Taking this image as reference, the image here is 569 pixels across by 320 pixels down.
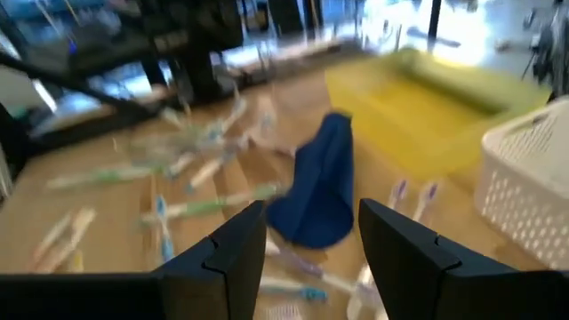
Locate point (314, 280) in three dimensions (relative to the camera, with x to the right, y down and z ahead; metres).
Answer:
(0.022, 0.114, 0.271)

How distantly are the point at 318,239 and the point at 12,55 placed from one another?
0.57 meters

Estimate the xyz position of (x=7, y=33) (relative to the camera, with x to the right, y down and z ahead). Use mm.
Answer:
(-2538, -1136, 2568)

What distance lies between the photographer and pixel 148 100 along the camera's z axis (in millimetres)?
668

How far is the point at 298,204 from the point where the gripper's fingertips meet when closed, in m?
0.22

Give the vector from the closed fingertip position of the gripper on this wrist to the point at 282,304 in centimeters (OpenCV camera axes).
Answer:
(-1.8, 11.0, 14.6)

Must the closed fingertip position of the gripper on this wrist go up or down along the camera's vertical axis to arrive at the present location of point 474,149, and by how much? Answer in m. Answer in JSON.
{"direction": "up", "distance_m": 0.031}

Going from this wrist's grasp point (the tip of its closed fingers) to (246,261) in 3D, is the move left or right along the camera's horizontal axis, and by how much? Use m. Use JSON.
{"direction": "left", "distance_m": 0.022}

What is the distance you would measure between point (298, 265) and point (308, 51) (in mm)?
589

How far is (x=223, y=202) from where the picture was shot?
0.37 meters

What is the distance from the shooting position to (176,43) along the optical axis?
0.41 m

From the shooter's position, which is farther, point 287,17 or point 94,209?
point 287,17

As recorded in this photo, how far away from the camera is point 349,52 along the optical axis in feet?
2.26

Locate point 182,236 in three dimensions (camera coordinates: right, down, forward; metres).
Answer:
(-0.127, 0.090, 0.339)

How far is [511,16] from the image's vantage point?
10.069ft

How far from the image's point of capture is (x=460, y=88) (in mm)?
458

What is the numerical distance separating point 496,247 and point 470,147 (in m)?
0.12

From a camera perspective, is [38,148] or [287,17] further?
[287,17]

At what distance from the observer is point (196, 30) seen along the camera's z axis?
16.06 inches

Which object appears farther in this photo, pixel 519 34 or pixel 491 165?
pixel 519 34

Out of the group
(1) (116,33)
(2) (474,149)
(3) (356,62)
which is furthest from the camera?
(1) (116,33)

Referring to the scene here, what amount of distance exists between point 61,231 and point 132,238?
0.11m

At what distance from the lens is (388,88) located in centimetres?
54.2

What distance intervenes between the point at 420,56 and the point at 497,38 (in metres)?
2.93

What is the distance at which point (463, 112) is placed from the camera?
44.3cm

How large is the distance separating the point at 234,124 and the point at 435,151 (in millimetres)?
341

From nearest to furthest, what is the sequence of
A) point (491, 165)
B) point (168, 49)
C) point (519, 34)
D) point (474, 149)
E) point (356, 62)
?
point (491, 165)
point (474, 149)
point (168, 49)
point (356, 62)
point (519, 34)
